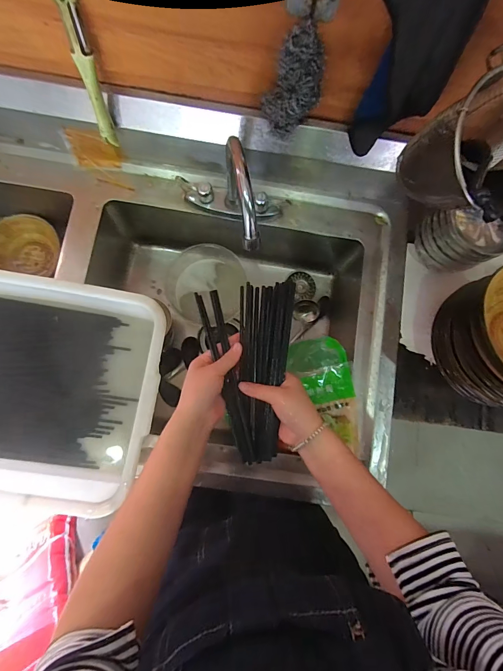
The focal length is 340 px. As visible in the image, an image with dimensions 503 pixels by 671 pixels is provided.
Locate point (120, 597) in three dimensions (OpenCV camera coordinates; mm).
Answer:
(-120, 239, 307)

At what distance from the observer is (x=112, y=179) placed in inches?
24.71

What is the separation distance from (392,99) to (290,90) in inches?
5.00

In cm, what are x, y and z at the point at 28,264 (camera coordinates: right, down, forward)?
(-51.6, -16.5, 77.5)

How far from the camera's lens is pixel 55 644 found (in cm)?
27.5

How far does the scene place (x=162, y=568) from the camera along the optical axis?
1.113 ft

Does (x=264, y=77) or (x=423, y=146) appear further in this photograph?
(x=264, y=77)

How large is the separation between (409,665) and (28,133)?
84.2cm

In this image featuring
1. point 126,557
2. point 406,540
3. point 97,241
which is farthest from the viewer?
point 97,241

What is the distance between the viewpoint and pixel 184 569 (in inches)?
16.08

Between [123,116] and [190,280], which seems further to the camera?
[190,280]

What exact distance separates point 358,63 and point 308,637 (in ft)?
1.95

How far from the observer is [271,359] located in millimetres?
450

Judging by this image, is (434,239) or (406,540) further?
(434,239)

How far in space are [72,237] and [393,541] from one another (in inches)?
26.25

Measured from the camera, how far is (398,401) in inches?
22.89

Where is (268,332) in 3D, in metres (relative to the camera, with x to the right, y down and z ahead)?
(0.023, -0.003, 0.452)

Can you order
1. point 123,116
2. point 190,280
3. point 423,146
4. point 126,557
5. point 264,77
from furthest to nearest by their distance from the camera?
1. point 190,280
2. point 123,116
3. point 264,77
4. point 423,146
5. point 126,557

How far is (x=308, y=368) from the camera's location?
0.59 m

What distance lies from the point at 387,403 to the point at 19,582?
1.22 m

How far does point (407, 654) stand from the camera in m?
0.21

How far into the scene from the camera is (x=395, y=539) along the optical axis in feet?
1.16

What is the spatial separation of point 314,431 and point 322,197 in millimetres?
436
